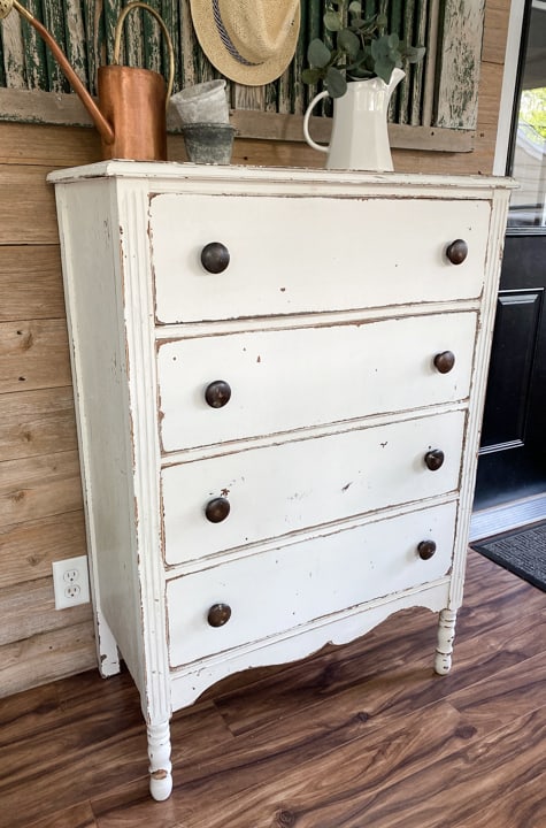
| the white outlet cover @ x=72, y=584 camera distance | 2.30m. |
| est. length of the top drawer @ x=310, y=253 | 0.62m. |
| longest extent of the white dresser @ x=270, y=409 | 1.25m. |
